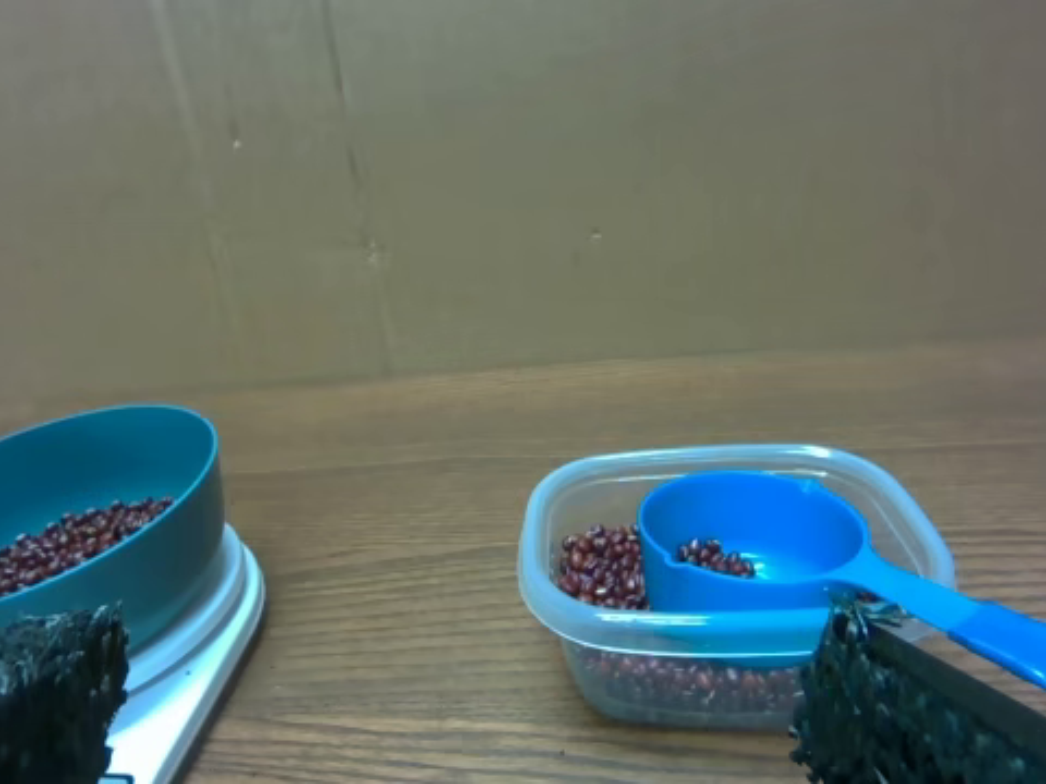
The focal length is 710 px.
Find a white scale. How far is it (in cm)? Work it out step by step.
Pixel: (186, 663)
Edge pixels: (149, 644), (226, 685)
Size in pixels = √((226 - 149)² + (685 - 644)²) = 87 px
Real size ≈ 3.9 cm
Depth = focal length · real size / size in pixels = 710 · 3.9 / 87 = 31.8 cm
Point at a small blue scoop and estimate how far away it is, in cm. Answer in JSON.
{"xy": [776, 519], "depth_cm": 31.8}
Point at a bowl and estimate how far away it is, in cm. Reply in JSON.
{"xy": [123, 454], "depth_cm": 40.2}
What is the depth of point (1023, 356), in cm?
53.6
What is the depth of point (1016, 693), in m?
0.281
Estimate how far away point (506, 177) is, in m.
0.572
